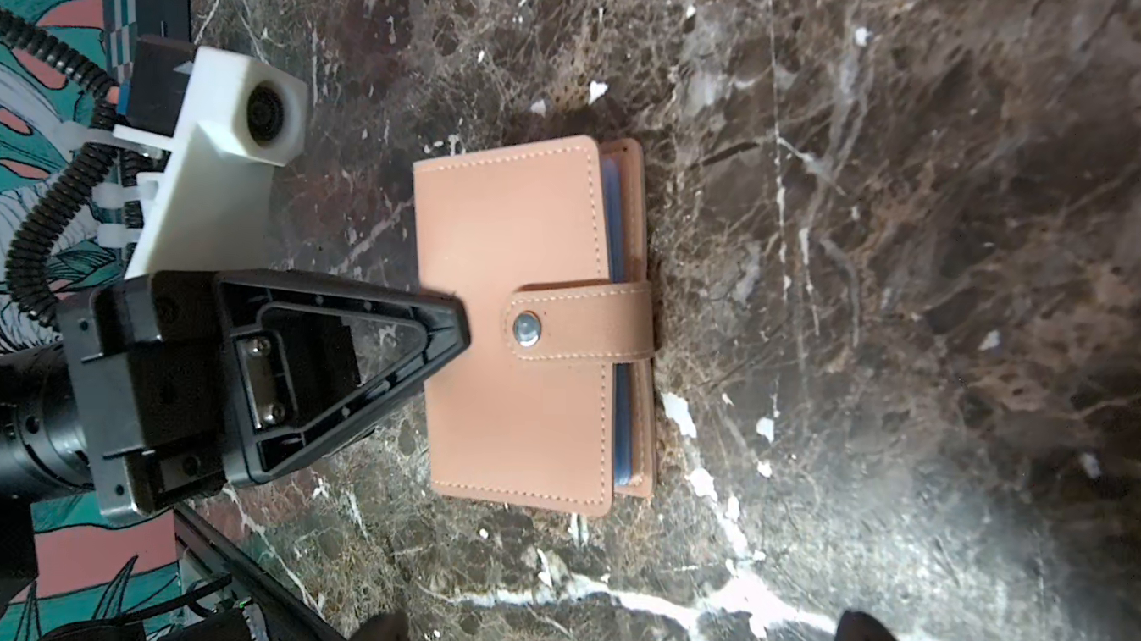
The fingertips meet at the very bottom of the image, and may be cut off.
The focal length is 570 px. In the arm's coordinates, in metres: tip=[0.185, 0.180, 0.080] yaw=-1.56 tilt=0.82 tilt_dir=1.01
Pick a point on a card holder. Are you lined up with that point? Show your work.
Card holder: pixel (528, 319)
Where the gripper would land if it went straight down: (802, 511)
Gap right in the image ~ -0.078 m
Gap up in the image ~ 0.044 m
Image right, in the arm's axes = (cos(yaw), sin(yaw)) = (cos(-1.56), sin(-1.56)) = (0.011, -1.000)
Image up, in the arm's axes = (-sin(yaw), cos(yaw)) = (1.000, 0.011)
Move = gap right * image right + gap up * image up = -0.078 * (0.011, -1.000) + 0.044 * (1.000, 0.011) = (0.043, 0.078) m
Target = tip + move = (0.185, 0.180) + (0.043, 0.078) = (0.228, 0.258) m
Length of the move = sqrt(0.043**2 + 0.078**2) = 0.089 m
Lined up (within 0.02 m)? 0.089 >= 0.02, so no
